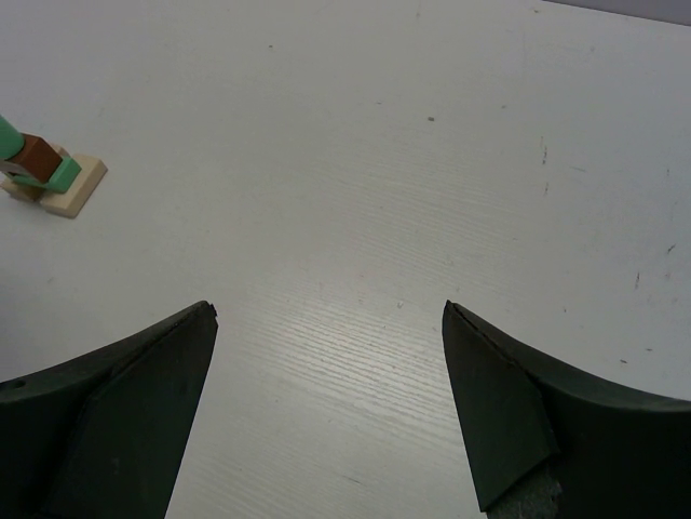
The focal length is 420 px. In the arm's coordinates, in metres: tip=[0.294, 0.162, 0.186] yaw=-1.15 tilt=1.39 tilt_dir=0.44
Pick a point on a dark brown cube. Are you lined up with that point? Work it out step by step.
Dark brown cube: pixel (37, 161)
Where the gripper would land if it went straight down: (353, 405)
Offset right in the image ≈ -0.269 m
Offset up in the image ≈ 0.190 m
Image right, in the arm's axes = (cos(yaw), sin(yaw)) = (cos(-1.15), sin(-1.15)) = (0.408, -0.913)
Image up, in the arm's axes = (-sin(yaw), cos(yaw)) = (0.913, 0.408)
Move = offset right * image right + offset up * image up = -0.269 * (0.408, -0.913) + 0.190 * (0.913, 0.408) = (0.064, 0.323) m
Goal = tip + move = (0.294, 0.162) + (0.064, 0.323) = (0.358, 0.485) m
Length of the move = sqrt(0.064^2 + 0.323^2) = 0.329 m
Lined up (within 0.02 m)? 0.329 >= 0.02, so no
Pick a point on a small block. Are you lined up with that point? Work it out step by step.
Small block: pixel (63, 204)
Where the gripper would land if it went straight down: (353, 405)
Offset right in the image ≈ -0.262 m
Offset up in the image ≈ 0.170 m
Image right, in the arm's axes = (cos(yaw), sin(yaw)) = (cos(-1.15), sin(-1.15)) = (0.408, -0.913)
Image up, in the arm's axes = (-sin(yaw), cos(yaw)) = (0.913, 0.408)
Move = offset right * image right + offset up * image up = -0.262 * (0.408, -0.913) + 0.170 * (0.913, 0.408) = (0.048, 0.309) m
Goal = tip + move = (0.294, 0.162) + (0.048, 0.309) = (0.342, 0.471) m
Length of the move = sqrt(0.048^2 + 0.309^2) = 0.313 m
Lined up (within 0.02 m)? 0.313 >= 0.02, so no
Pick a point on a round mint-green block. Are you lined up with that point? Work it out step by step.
Round mint-green block: pixel (11, 137)
Where the gripper would land if it went straight down: (353, 405)
Offset right in the image ≈ -0.274 m
Offset up in the image ≈ 0.194 m
Image right, in the arm's axes = (cos(yaw), sin(yaw)) = (cos(-1.15), sin(-1.15)) = (0.408, -0.913)
Image up, in the arm's axes = (-sin(yaw), cos(yaw)) = (0.913, 0.408)
Move = offset right * image right + offset up * image up = -0.274 * (0.408, -0.913) + 0.194 * (0.913, 0.408) = (0.065, 0.329) m
Goal = tip + move = (0.294, 0.162) + (0.065, 0.329) = (0.359, 0.491) m
Length of the move = sqrt(0.065^2 + 0.329^2) = 0.335 m
Lined up (within 0.02 m)? 0.335 >= 0.02, so no
